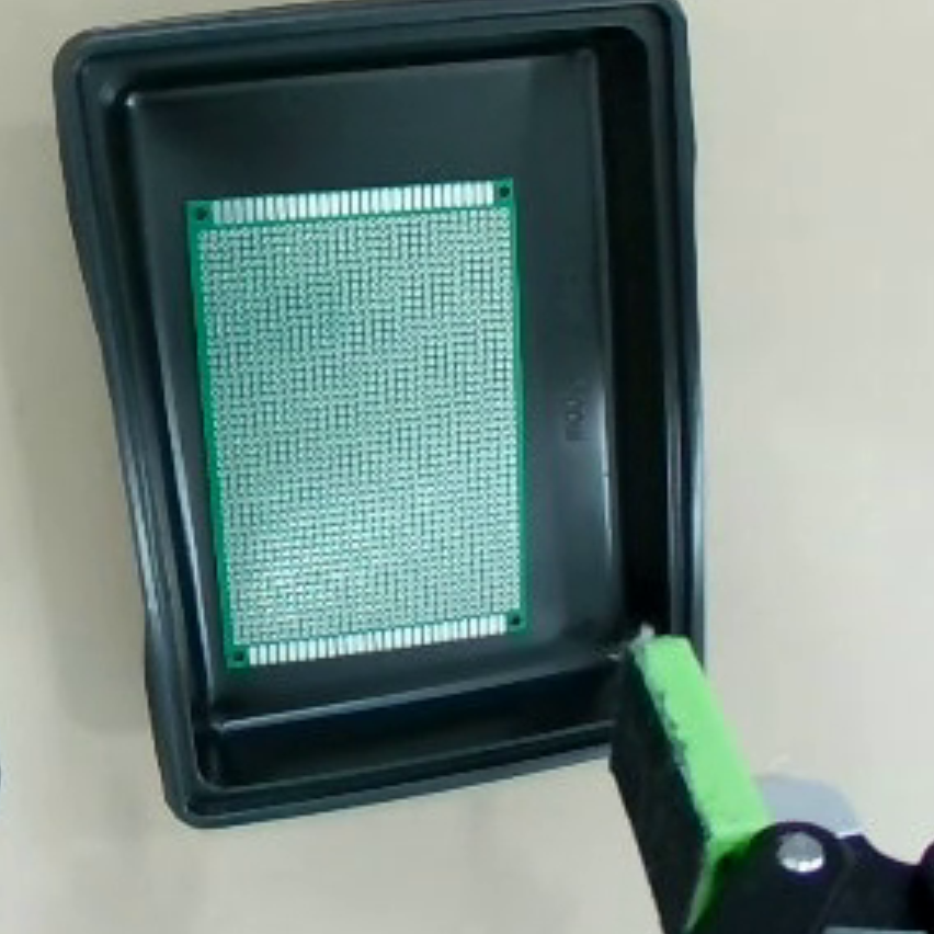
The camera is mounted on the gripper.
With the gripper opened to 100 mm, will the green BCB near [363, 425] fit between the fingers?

Yes.

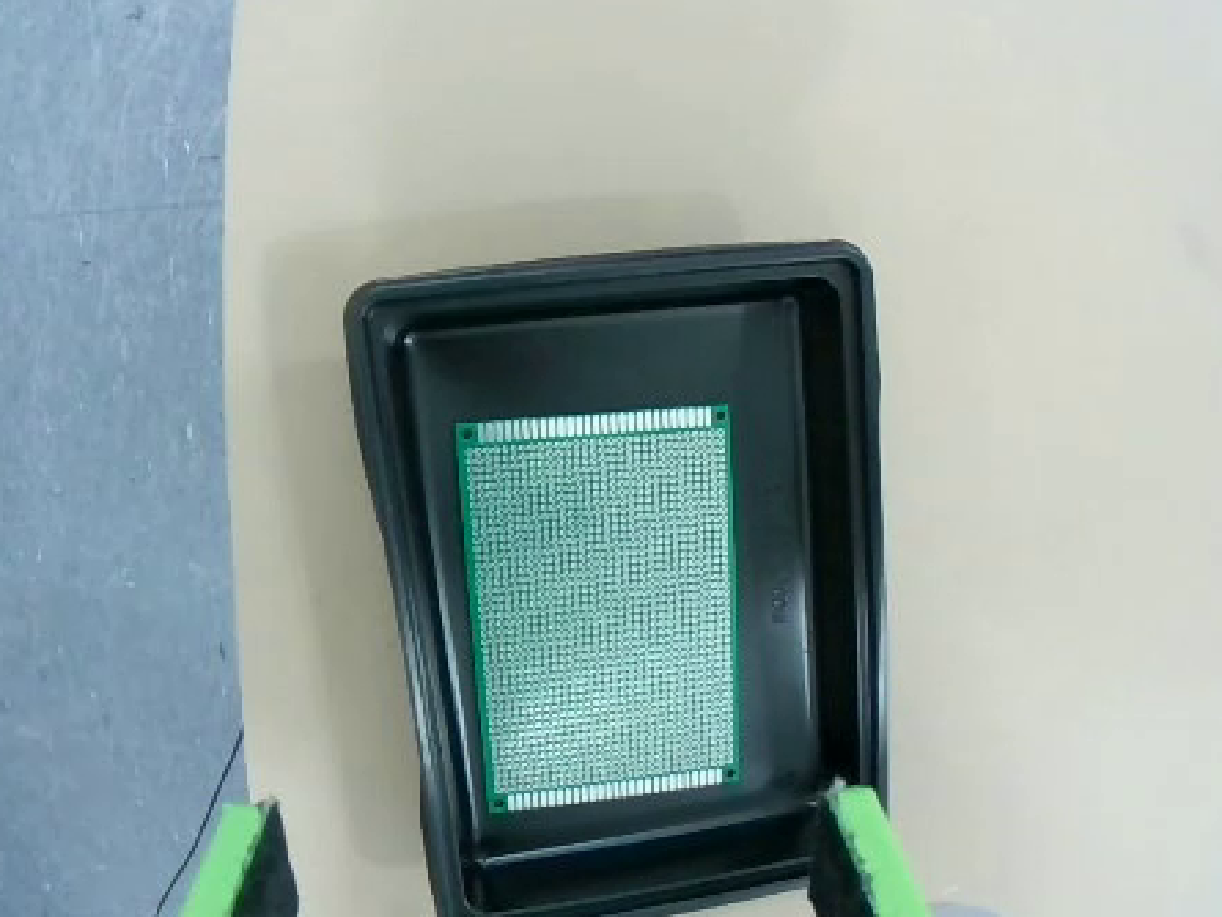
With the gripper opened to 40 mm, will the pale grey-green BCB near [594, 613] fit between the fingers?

No.

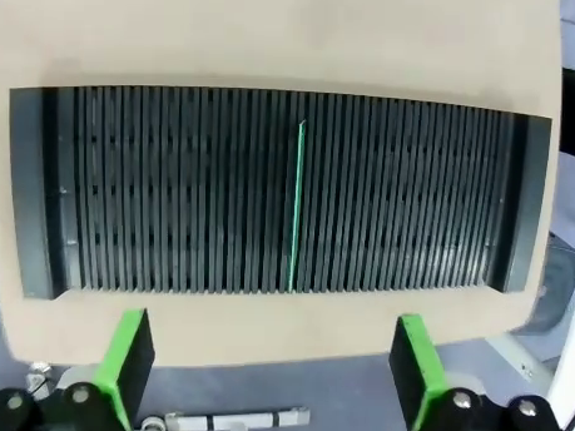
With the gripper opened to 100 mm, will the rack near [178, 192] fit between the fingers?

No.

